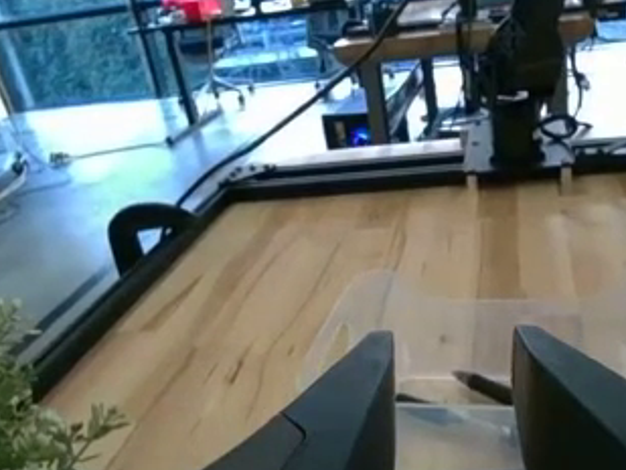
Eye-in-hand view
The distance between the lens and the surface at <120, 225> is 76.6 cm.
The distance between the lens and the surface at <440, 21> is 204.0 cm.
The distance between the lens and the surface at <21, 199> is 381.5 cm.
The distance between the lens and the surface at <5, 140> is 444.0 cm.
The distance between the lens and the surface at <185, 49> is 446.9 cm.
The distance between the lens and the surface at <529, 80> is 69.8 cm.
